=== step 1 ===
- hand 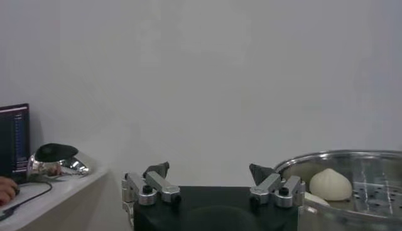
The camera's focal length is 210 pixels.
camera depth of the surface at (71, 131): 70.5 centimeters
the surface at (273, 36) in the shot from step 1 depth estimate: 62.4 centimeters
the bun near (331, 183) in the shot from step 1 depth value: 42.1 centimeters
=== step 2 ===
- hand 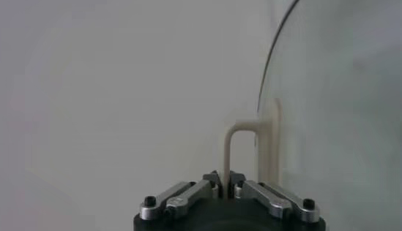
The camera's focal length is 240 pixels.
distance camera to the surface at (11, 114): 52.9 centimeters
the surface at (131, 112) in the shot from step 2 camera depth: 53.7 centimeters
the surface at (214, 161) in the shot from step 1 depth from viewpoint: 68.3 centimeters
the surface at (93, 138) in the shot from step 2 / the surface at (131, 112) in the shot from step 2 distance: 10.2 centimeters
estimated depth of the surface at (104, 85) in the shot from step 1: 68.1 centimeters
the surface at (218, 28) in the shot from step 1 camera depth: 63.4 centimeters
